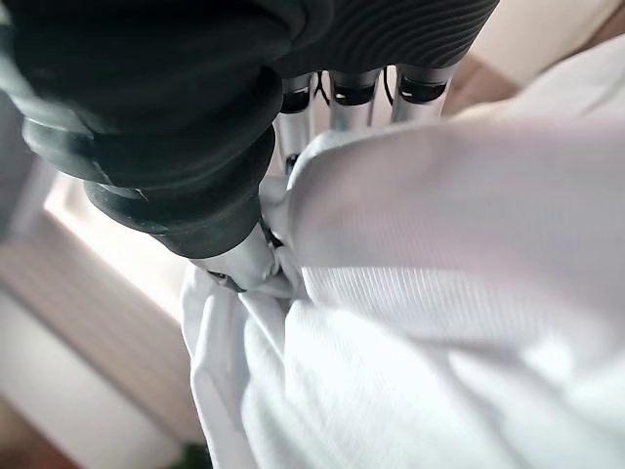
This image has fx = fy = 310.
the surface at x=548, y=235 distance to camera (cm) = 9.8
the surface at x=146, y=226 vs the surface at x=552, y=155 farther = surface at x=552, y=155
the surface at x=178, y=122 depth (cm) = 5.4
